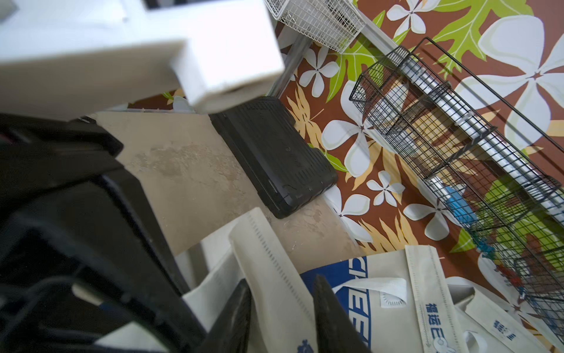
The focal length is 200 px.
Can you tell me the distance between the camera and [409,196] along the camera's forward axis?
0.527 m

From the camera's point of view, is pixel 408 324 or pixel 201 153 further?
pixel 201 153

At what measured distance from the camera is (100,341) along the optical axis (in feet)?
0.230

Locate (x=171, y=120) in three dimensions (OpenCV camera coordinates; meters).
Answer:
(-0.276, -0.130, 0.499)

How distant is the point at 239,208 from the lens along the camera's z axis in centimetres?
45.6

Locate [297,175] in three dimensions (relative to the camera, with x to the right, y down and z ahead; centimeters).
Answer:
(4.3, -0.2, 51.3)

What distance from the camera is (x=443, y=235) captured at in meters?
0.491

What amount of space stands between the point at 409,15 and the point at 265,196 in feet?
1.702

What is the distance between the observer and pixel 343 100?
599 mm

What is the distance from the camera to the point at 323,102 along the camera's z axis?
0.643 metres

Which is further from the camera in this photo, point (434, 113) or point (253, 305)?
point (434, 113)

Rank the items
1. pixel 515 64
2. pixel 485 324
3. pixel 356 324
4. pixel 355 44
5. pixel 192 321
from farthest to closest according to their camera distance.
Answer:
pixel 355 44 → pixel 515 64 → pixel 485 324 → pixel 356 324 → pixel 192 321

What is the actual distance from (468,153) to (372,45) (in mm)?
335

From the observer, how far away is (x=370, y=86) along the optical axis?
535mm

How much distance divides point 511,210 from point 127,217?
0.627 meters

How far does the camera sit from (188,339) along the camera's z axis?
0.071 m

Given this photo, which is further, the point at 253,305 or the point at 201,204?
the point at 201,204

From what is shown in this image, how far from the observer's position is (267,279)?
3.83 inches

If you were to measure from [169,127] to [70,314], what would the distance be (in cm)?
47.9

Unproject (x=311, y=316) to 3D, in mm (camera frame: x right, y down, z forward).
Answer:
(16, 65, 99)

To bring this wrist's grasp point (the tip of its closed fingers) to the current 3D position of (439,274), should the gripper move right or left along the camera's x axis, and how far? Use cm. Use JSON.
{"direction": "right", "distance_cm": 18.1}

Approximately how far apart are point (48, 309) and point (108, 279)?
0.144ft

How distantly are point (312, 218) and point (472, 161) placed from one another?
38.2cm

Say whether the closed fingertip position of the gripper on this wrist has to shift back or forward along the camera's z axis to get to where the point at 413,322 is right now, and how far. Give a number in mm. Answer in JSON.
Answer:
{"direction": "forward", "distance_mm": 115}

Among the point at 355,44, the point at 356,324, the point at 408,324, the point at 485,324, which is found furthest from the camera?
the point at 355,44

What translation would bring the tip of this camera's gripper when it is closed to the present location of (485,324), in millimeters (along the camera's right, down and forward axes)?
(280, 139, 175)

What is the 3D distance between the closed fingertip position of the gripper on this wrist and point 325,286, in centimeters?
2.2
